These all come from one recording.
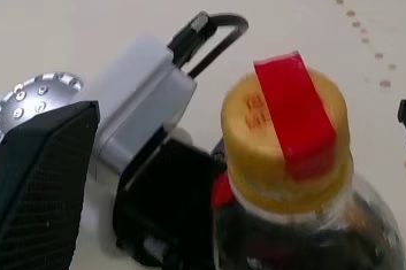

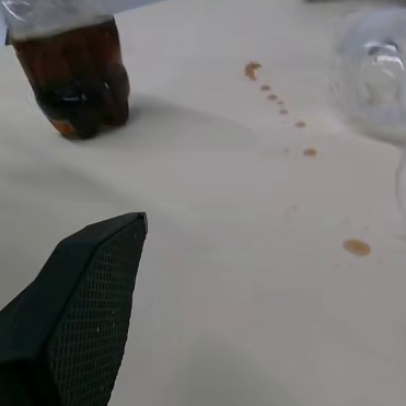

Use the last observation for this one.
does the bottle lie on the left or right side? left
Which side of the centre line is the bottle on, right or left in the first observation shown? right
